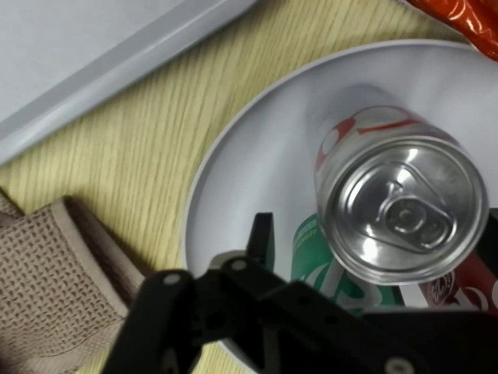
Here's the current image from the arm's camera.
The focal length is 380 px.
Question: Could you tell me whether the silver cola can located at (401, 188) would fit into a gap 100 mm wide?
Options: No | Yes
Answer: Yes

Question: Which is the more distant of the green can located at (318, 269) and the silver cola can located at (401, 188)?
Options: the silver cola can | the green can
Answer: the green can

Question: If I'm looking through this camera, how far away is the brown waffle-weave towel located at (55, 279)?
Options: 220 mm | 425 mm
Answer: 220 mm

